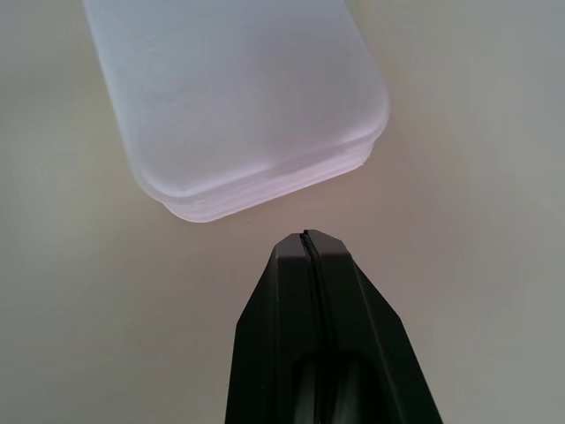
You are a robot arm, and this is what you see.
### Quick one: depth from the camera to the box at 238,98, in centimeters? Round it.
The box at 238,98 sits about 11cm away.

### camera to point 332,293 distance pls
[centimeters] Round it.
Looks like 6cm.

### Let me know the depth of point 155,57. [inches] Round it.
Maybe 4in.

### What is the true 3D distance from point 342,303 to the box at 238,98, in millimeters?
Straight line: 72mm.

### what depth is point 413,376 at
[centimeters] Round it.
Maybe 5cm.

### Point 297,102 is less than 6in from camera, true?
Yes.

